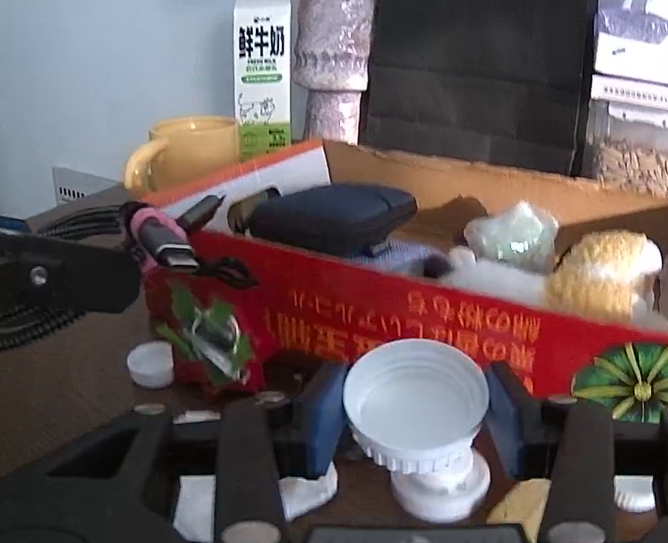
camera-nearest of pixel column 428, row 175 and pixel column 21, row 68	pixel column 428, row 175
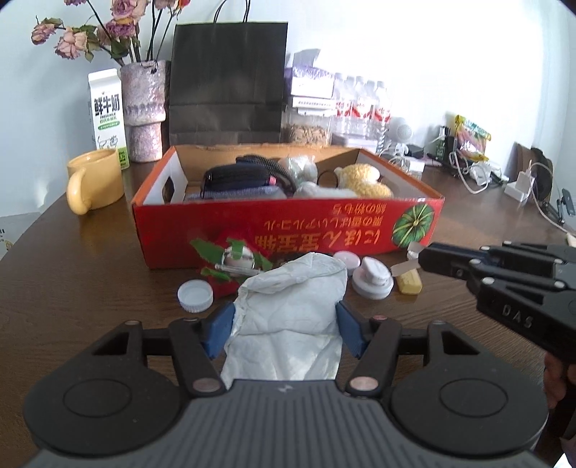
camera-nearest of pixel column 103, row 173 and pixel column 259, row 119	pixel column 103, row 173
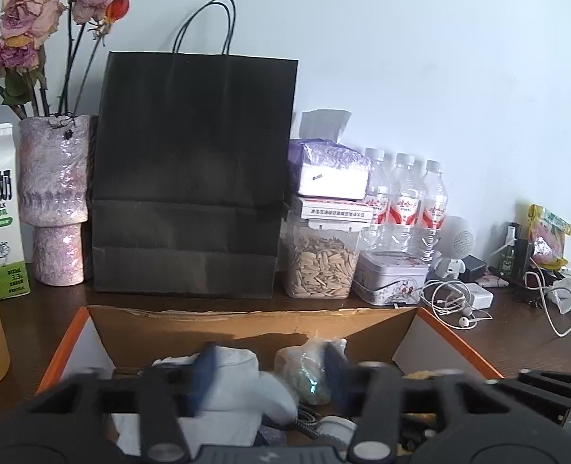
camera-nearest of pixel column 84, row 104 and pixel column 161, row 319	pixel column 161, row 319
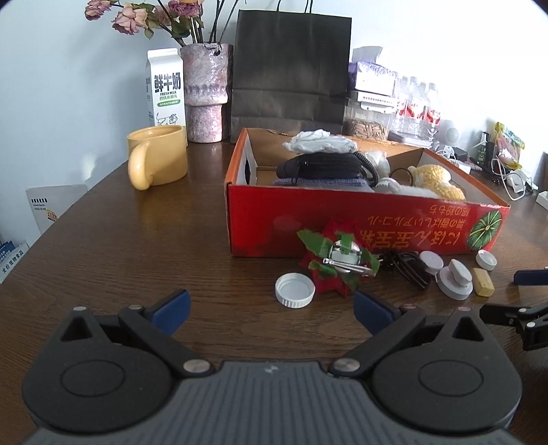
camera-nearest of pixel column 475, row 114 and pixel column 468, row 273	pixel column 468, row 273
